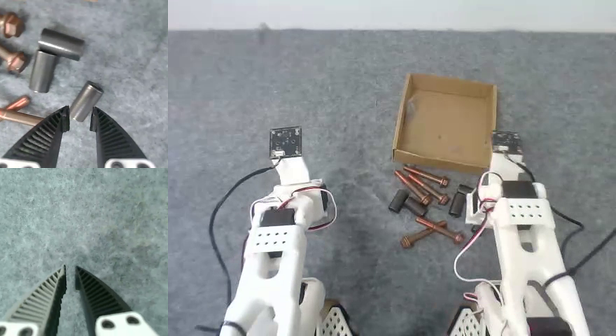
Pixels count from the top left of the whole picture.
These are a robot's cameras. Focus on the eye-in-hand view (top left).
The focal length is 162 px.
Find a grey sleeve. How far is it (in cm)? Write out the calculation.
Position in the image: (86, 101)
Edges: (73, 119), (97, 84)
Size in the image = sqrt((97 - 73)^2 + (119 - 84)^2) = 42 px
True size: about 3.9 cm
Distance = focal length * true size / size in the image = 162 * 3.9 / 42 = 15.0 cm
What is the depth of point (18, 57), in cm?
13.5
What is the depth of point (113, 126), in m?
0.105
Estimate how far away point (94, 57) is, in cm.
14.2
